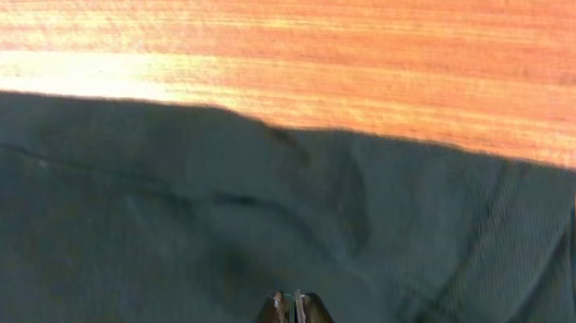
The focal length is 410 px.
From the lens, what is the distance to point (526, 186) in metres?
0.13

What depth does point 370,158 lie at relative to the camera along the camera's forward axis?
14.6cm

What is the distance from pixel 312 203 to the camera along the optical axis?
5.78 inches

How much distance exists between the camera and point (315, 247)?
0.469ft

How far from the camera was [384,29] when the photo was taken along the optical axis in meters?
0.16

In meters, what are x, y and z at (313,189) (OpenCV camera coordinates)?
(0.010, 0.010, 0.148)

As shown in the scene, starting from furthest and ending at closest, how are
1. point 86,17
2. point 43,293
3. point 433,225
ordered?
point 86,17 > point 43,293 > point 433,225

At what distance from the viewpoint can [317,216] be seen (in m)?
0.14

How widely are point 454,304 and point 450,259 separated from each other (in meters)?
0.01

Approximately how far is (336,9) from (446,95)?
0.06 metres

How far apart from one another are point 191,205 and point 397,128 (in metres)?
0.08

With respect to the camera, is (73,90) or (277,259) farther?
(73,90)

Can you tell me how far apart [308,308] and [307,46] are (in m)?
0.11

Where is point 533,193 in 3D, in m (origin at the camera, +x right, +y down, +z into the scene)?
(0.081, 0.011, 0.132)

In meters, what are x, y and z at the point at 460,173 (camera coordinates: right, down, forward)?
(0.059, 0.004, 0.138)

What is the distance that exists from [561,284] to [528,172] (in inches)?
1.44

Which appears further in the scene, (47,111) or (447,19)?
(47,111)

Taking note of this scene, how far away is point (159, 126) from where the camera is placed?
0.17 metres

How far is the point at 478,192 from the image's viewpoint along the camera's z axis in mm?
136

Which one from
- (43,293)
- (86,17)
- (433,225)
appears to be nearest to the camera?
(433,225)

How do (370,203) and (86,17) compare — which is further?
(86,17)

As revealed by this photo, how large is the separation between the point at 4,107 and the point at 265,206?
0.13m

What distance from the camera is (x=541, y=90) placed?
13.9 cm
